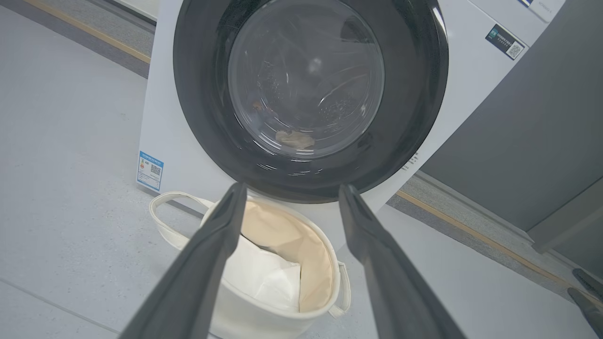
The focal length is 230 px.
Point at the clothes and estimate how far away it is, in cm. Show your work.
Pixel: (294, 139)
Endpoints: (276, 135), (313, 144)
Span in pixels = √((313 - 276)² + (144 - 135)²) = 38 px
True span ≈ 9.7 cm
Distance = focal length · true span / span in pixels = 230 · 9.7 / 38 = 58.7 cm
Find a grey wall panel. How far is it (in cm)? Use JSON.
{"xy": [532, 136], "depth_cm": 137.3}
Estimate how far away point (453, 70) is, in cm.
41.2
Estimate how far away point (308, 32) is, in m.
0.44
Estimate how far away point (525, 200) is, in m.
1.60
